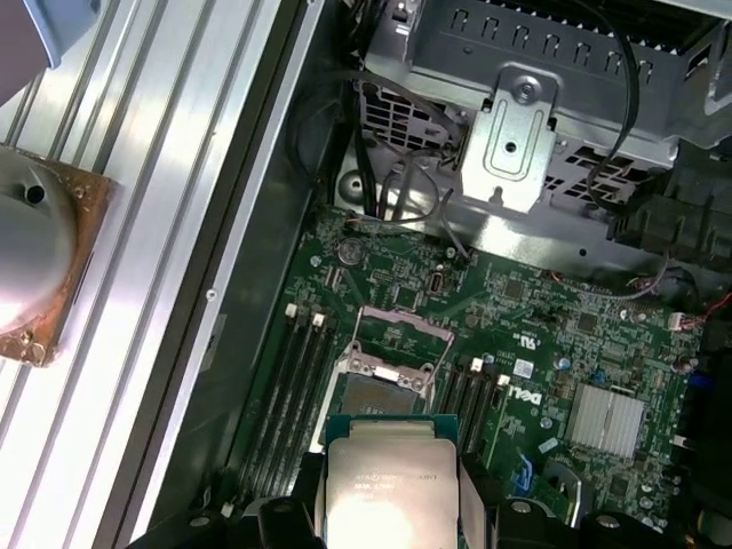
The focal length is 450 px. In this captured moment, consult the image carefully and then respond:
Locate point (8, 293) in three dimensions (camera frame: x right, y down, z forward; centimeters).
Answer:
(-25.2, 0.9, 31.4)

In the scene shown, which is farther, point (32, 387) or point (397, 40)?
point (32, 387)

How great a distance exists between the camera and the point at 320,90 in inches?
9.51

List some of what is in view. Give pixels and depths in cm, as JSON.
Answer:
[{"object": "cpu cover", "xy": [390, 367], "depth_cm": 32.1}]

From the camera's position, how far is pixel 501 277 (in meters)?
0.336

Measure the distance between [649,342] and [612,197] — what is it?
0.110m

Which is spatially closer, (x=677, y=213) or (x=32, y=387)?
(x=677, y=213)

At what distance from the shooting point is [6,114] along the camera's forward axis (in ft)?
1.219

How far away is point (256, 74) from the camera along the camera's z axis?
0.196 metres

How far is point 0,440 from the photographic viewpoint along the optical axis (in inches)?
13.38

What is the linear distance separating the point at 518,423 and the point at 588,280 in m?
0.120

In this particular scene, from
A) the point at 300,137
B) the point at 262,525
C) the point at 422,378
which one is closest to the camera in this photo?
the point at 262,525

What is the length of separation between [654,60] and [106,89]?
39.8 centimetres

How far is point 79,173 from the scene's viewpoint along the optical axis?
35.2cm

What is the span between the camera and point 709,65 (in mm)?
237

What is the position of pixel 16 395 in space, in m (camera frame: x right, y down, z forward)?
(-0.270, 0.089, 0.345)

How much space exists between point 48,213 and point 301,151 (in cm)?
20.4

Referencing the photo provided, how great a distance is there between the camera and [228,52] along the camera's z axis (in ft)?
1.189
